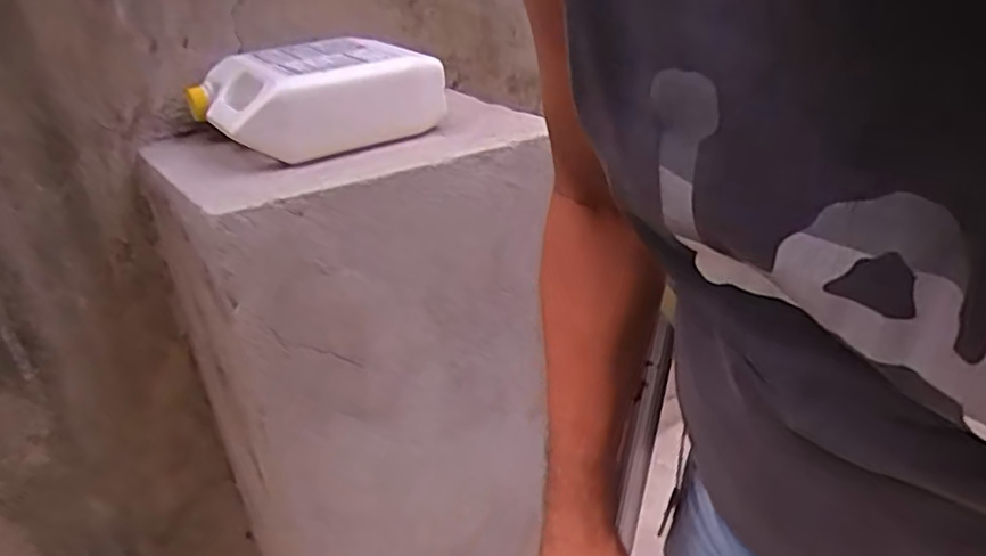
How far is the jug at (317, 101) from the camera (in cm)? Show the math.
Edges: (193, 117), (444, 75)
Real span ≈ 31.0 cm
Span in the image = √((444 − 193)² + (117 − 75)²) = 254 px
Focal length ≈ 730 px
Depth = focal length × real span ÷ span in the image = 730 × 31.0 ÷ 254 = 89.1 cm
